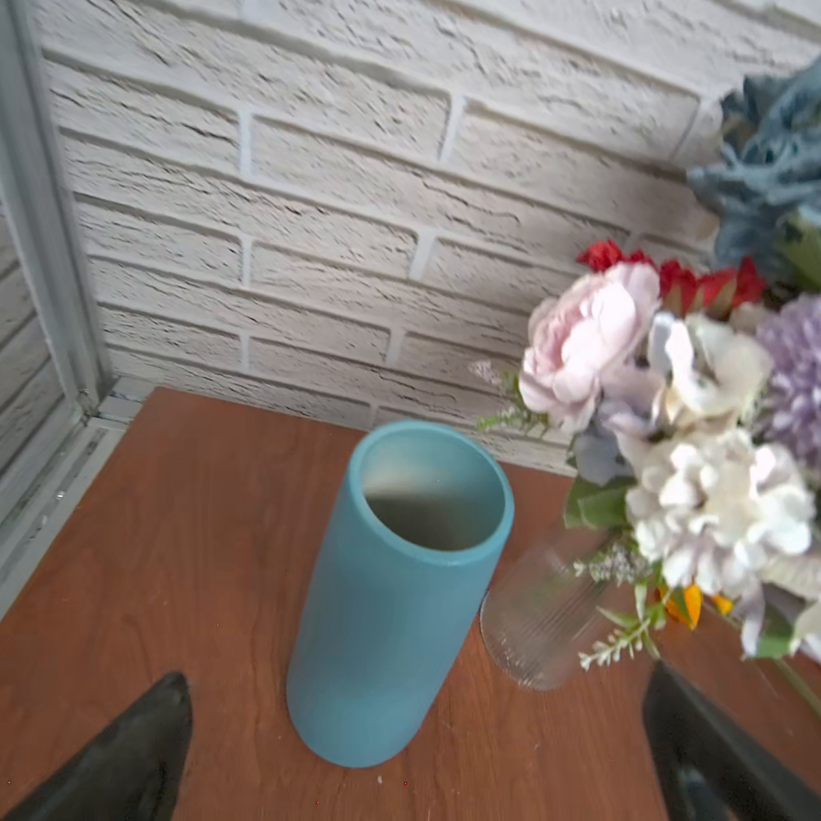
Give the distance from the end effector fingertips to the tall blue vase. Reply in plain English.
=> From the end effector fingertips to the tall blue vase it is 10.3 cm.
